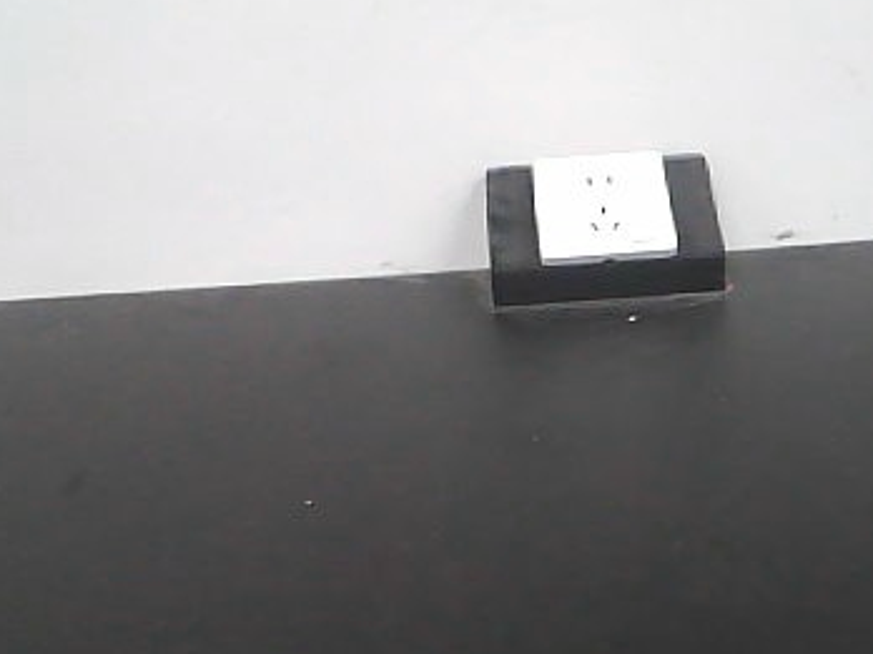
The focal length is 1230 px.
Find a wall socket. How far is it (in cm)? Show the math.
Pixel: (603, 209)
Edge pixels: (535, 213), (670, 202)
Span in the image = √((670 - 535)² + (213 - 202)²) = 135 px
Physical span ≈ 8.5 cm
Depth = focal length · physical span / span in the image = 1230 · 8.5 / 135 = 77.4 cm
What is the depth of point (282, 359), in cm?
69.9
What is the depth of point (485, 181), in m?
0.818
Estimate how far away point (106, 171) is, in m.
0.802
